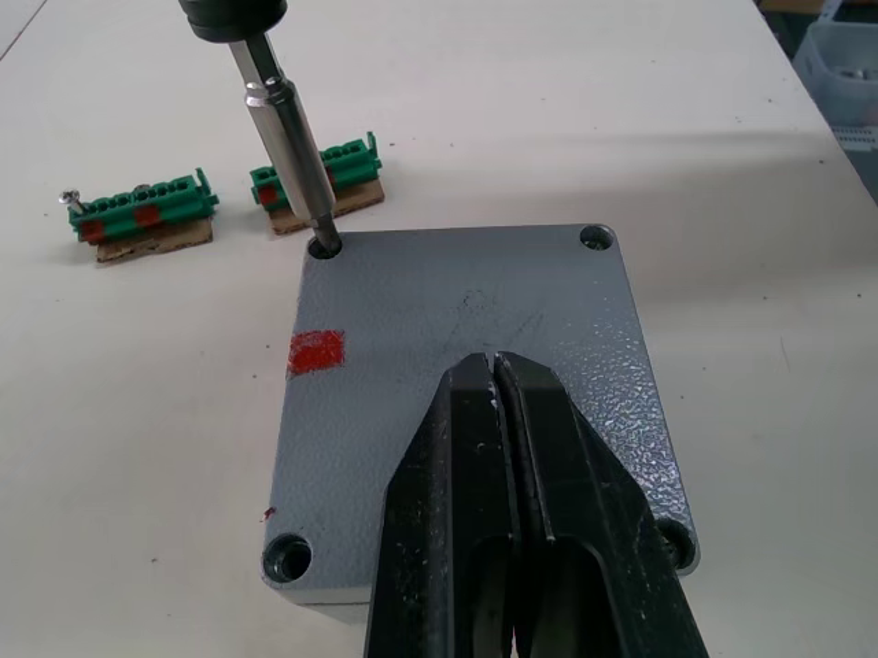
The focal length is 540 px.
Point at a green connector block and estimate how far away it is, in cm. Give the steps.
Location: (174, 202)
Endpoints: (75, 231), (210, 190)
Size in pixels = sqrt((210 - 75)**2 + (231 - 190)**2) = 141 px
Real size ~ 4.9 cm
Depth = focal length * real size / size in pixels = 540 * 4.9 / 141 = 18.8 cm
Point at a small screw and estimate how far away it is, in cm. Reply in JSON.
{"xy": [69, 198], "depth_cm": 18.4}
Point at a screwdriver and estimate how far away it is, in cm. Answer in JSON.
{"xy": [239, 23], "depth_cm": 8.2}
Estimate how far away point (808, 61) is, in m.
1.035
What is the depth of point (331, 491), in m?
0.095
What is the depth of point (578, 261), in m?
0.120
